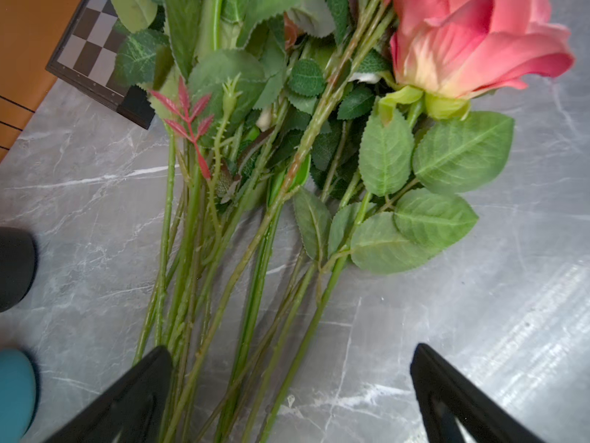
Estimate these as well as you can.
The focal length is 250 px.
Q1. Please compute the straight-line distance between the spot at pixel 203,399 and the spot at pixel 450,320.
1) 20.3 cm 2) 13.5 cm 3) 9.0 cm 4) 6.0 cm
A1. 1) 20.3 cm

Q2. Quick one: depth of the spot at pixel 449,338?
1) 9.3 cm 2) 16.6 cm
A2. 2) 16.6 cm

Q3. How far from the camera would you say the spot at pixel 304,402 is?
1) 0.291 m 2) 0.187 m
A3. 2) 0.187 m

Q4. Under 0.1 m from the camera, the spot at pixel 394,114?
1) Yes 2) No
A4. 2) No

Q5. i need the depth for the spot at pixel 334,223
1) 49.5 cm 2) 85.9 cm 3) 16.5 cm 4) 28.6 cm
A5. 3) 16.5 cm

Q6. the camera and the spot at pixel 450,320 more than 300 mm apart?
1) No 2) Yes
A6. 1) No

